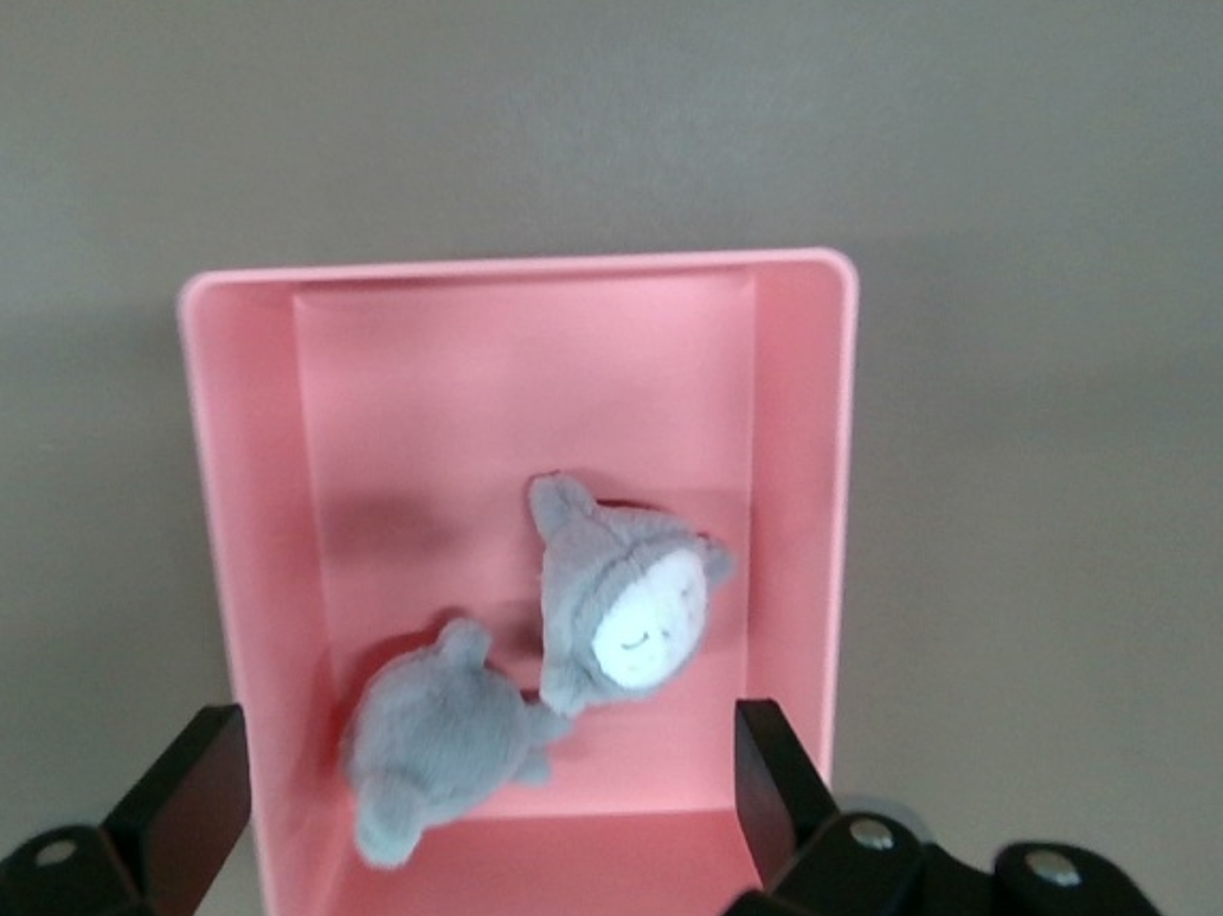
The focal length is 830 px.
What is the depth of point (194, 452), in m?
0.394
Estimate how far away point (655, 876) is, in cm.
41.3
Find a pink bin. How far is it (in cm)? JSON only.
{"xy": [233, 501], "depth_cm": 32.8}
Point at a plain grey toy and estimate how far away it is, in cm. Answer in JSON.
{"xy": [437, 740], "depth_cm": 36.8}
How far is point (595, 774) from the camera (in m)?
0.443
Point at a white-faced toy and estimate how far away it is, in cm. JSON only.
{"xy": [625, 608], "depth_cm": 34.4}
